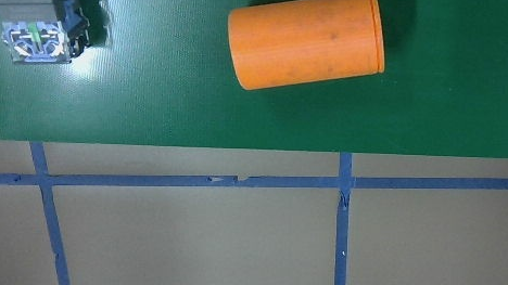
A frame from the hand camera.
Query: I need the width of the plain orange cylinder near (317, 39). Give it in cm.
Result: Roughly 4.4 cm
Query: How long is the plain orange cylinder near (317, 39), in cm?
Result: Roughly 7.9 cm
